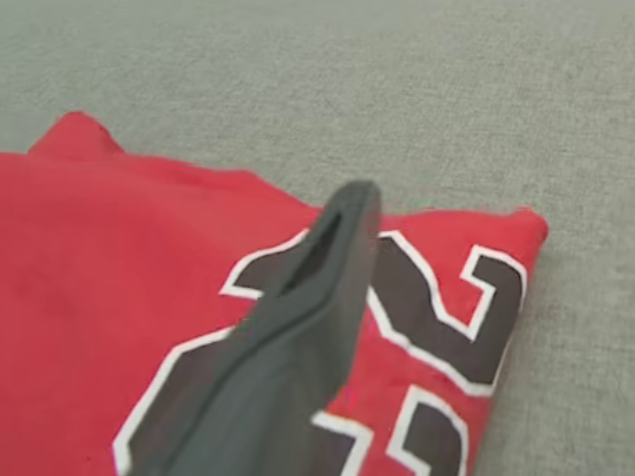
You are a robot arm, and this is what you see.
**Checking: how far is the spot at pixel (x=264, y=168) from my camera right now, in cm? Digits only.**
27.2

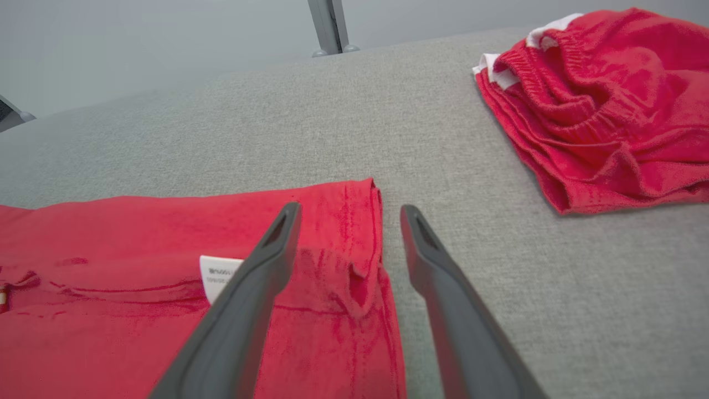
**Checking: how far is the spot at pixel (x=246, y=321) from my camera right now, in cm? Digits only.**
6.4

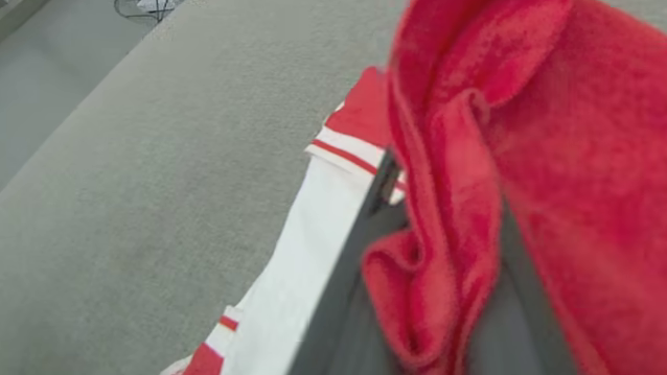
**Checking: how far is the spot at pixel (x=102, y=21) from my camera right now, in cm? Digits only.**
235.9

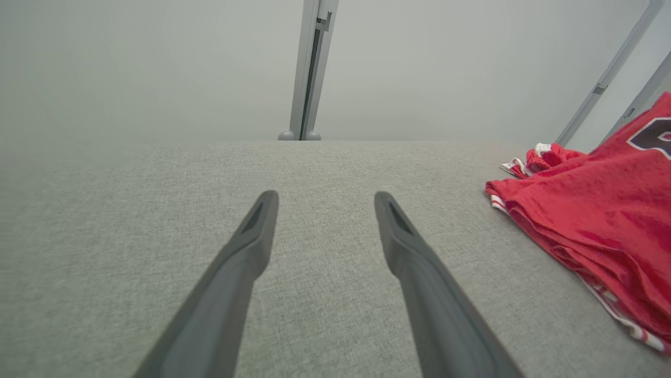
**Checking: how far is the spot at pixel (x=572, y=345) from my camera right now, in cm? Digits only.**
15.9

